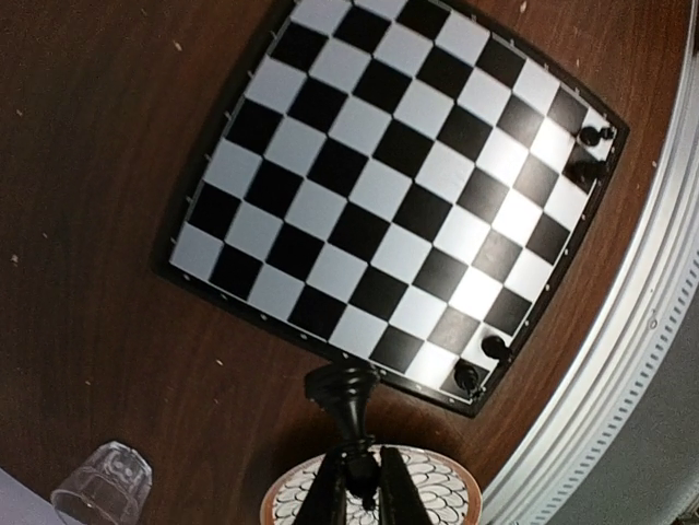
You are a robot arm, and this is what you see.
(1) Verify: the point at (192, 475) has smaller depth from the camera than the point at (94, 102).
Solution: no
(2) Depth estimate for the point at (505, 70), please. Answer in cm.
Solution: 22.0
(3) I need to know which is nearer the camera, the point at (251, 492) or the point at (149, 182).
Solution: point at (149, 182)
